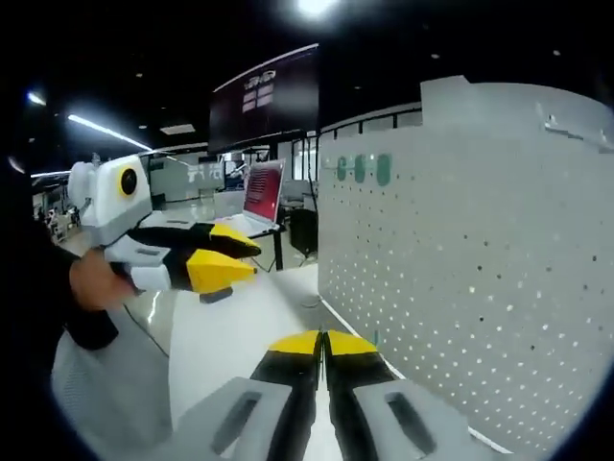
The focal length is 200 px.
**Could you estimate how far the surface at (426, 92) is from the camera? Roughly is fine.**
7 feet

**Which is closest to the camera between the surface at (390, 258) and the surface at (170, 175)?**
the surface at (390, 258)

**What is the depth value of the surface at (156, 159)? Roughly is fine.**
13 feet

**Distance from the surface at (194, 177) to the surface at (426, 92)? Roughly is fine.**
18 feet

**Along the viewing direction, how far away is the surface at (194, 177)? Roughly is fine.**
15 feet

